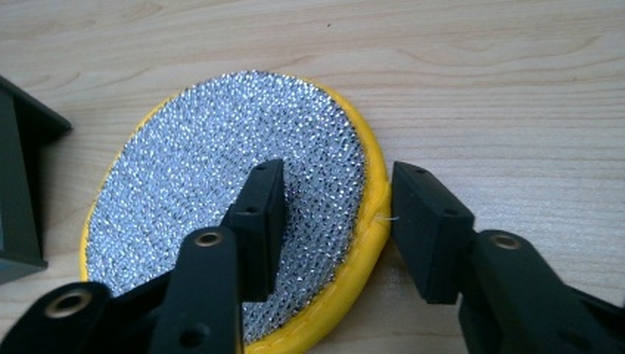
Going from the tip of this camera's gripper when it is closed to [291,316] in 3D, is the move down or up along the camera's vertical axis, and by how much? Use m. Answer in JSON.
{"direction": "down", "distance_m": 0.031}

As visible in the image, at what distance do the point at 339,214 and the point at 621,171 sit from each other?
9.5 cm

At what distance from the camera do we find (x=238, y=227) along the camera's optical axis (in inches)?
2.75

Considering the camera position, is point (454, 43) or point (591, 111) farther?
point (454, 43)

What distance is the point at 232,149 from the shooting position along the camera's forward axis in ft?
0.394

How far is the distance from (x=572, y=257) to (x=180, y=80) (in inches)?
8.00

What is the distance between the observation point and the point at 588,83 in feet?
0.397

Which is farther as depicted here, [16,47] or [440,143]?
[16,47]

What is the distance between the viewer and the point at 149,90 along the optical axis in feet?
0.645

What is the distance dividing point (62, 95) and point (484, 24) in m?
0.266

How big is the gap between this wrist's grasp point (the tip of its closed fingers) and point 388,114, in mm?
50

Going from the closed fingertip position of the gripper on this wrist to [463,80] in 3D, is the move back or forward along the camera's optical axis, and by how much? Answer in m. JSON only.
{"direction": "forward", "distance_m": 0.024}

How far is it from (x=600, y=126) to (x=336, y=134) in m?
0.096

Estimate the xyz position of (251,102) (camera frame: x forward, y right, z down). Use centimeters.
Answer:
(12.6, -2.4, -2.9)

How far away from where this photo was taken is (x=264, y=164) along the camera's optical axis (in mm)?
93

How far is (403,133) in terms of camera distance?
134 millimetres

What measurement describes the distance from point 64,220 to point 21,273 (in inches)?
1.14

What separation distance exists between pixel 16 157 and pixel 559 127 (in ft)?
0.809

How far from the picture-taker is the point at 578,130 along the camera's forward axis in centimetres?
11.5

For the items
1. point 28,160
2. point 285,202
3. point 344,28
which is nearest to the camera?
point 285,202

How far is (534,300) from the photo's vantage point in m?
0.051

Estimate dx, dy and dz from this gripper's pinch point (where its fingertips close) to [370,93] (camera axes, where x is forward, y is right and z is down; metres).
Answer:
(0.035, 0.018, -0.045)

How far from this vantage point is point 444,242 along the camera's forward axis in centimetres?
6.9

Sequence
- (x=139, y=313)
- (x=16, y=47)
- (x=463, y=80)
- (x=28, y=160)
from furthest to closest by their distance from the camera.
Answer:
(x=16, y=47)
(x=28, y=160)
(x=463, y=80)
(x=139, y=313)

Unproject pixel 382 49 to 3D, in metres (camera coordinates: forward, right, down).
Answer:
(0.157, 0.035, -0.062)

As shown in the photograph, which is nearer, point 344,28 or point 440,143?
point 440,143

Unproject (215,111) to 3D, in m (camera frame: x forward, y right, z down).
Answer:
(0.129, -0.039, -0.026)
